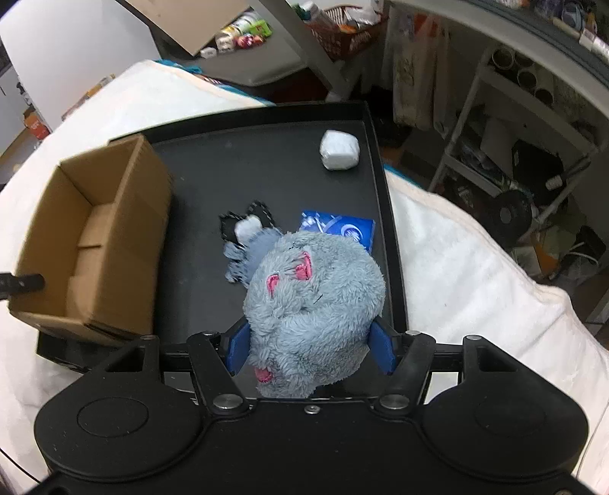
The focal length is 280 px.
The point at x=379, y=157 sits 30cm from the camera.
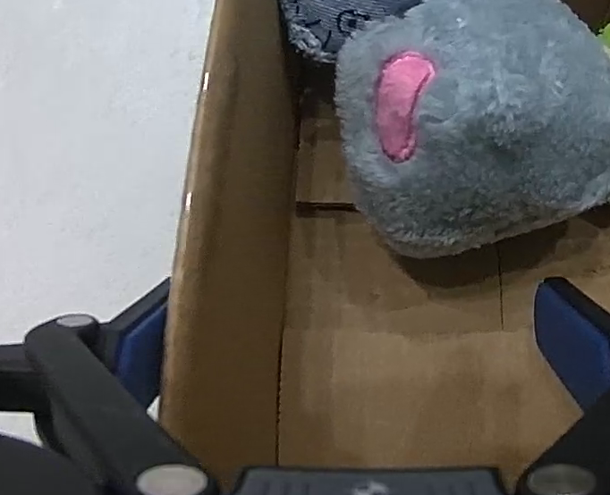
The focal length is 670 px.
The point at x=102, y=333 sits 11cm from the camera.
